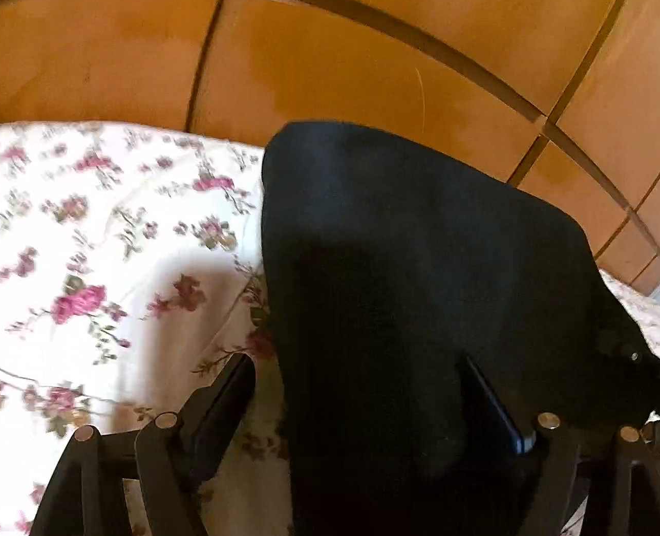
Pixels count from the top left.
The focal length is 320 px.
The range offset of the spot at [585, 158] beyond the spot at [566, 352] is 7.7 inches.
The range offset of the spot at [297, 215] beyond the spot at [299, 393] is 1.5 inches.
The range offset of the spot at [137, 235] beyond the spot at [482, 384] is 2.5 inches.
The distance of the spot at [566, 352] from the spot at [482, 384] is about 3.9 inches.
